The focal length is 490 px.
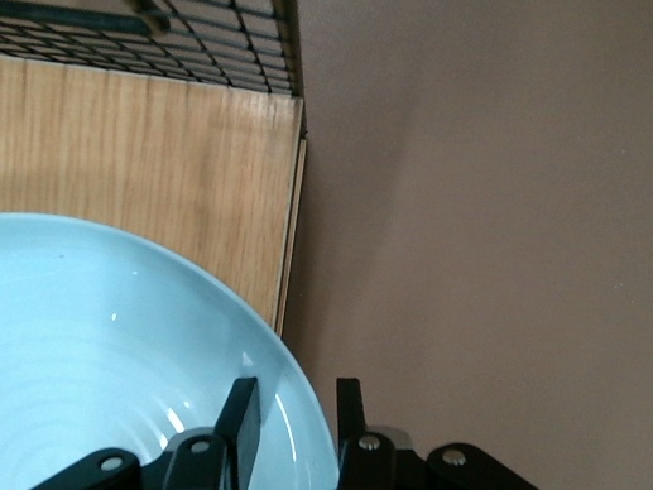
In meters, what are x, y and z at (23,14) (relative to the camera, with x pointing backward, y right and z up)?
(-0.110, -0.070, 0.053)

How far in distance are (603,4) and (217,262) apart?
30.3cm

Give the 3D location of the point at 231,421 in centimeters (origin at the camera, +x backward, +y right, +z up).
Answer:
(-13.3, -2.6, -4.7)

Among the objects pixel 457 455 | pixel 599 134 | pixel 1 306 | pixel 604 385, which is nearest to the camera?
pixel 457 455

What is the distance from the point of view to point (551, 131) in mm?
314

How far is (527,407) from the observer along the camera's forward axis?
341 millimetres

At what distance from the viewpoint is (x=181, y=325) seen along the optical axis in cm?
15.6

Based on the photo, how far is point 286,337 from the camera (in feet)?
1.079

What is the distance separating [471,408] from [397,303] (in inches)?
3.61

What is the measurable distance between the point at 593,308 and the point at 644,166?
0.332 feet

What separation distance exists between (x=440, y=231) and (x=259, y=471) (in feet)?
0.672

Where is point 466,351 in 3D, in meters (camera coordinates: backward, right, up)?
(-0.334, 0.095, -0.072)

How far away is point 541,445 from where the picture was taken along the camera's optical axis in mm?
346

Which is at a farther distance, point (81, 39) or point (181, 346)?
point (181, 346)

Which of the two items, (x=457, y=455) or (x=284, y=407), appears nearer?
(x=457, y=455)

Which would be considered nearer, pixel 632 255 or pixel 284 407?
pixel 284 407

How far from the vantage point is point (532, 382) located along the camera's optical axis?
0.339m

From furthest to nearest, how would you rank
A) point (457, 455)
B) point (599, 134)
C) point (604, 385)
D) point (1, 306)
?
point (604, 385), point (599, 134), point (1, 306), point (457, 455)

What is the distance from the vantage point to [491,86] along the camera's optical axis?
12.16 inches

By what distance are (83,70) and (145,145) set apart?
0.030m

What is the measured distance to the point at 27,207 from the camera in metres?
0.153

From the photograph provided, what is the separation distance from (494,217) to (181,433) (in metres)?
0.240

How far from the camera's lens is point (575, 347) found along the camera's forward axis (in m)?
0.336
